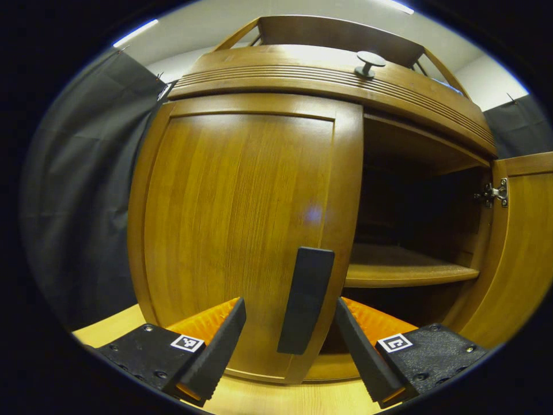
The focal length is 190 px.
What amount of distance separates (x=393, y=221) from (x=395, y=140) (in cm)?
35.4

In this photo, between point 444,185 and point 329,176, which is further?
point 444,185

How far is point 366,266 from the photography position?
0.231 meters

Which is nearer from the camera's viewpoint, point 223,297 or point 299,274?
point 299,274

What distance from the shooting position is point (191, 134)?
19.0 centimetres

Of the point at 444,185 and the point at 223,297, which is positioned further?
the point at 444,185

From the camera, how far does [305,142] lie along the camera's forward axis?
175mm

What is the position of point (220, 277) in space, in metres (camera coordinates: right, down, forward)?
(-0.063, 0.086, 0.183)

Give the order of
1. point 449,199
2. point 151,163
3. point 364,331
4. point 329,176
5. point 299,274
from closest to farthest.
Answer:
point 364,331, point 299,274, point 329,176, point 151,163, point 449,199

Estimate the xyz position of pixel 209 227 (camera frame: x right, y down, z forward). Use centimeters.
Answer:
(-7.1, 2.4, 18.5)

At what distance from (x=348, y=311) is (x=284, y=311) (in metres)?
0.090

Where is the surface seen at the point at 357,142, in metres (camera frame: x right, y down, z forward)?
(0.083, -0.078, 0.168)

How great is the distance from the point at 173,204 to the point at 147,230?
59 mm

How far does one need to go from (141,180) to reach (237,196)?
14.2cm

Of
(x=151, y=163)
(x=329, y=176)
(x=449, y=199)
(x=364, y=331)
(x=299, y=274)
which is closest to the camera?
(x=364, y=331)

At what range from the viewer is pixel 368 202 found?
1.616 ft

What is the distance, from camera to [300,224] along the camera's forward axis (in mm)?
174

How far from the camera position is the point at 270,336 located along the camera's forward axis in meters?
0.175

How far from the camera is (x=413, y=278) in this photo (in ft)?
0.552

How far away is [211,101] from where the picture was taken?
0.617 ft

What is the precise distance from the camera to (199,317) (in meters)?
0.098

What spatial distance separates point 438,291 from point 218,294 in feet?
1.426
